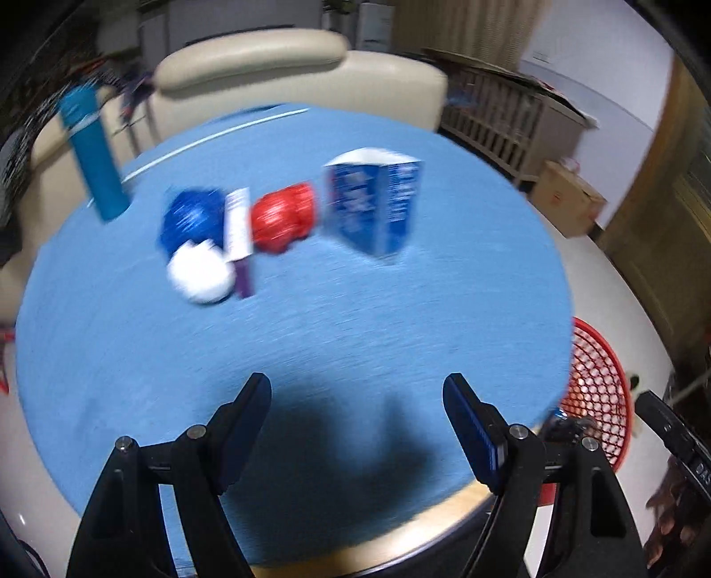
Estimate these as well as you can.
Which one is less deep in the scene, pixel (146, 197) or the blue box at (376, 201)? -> blue box at (376, 201)
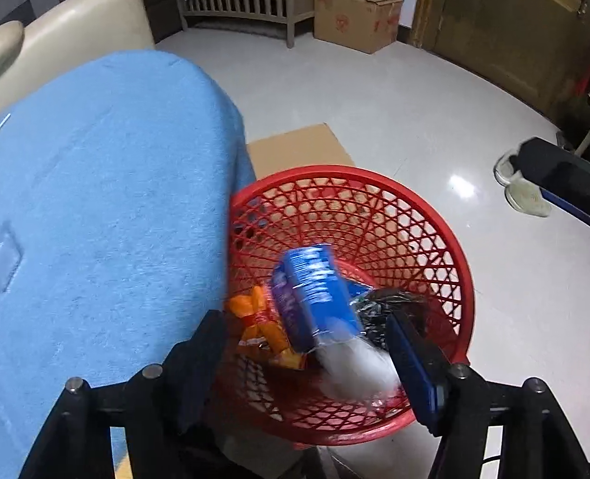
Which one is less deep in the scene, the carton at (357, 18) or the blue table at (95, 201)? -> blue table
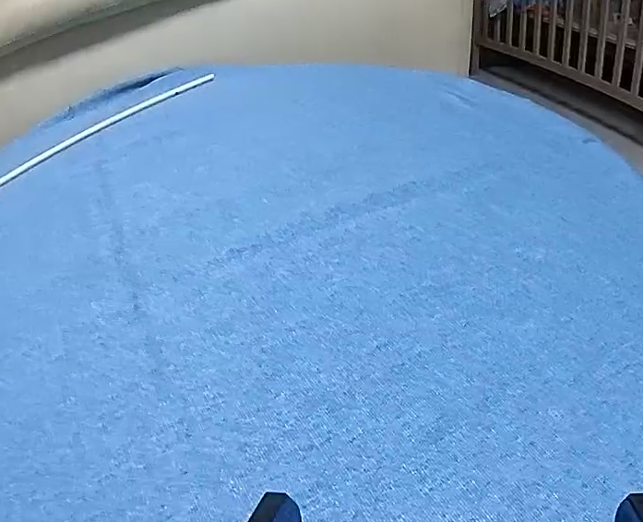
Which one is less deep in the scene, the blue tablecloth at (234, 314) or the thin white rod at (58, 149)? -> blue tablecloth
